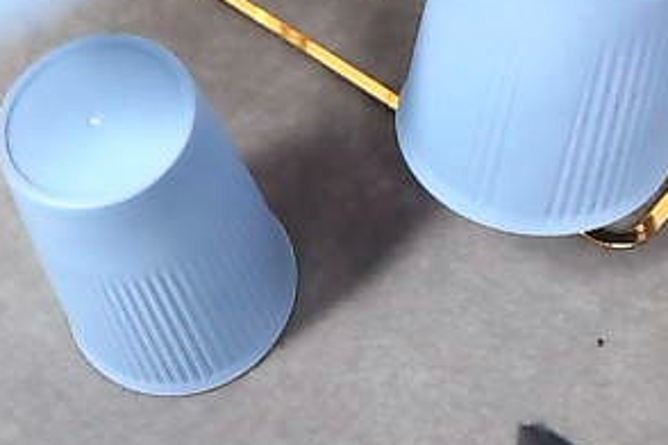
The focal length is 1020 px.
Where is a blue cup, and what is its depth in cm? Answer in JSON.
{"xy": [164, 253], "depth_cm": 27.9}
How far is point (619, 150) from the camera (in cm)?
24.8
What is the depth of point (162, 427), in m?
0.34
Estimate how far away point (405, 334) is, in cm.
33.6
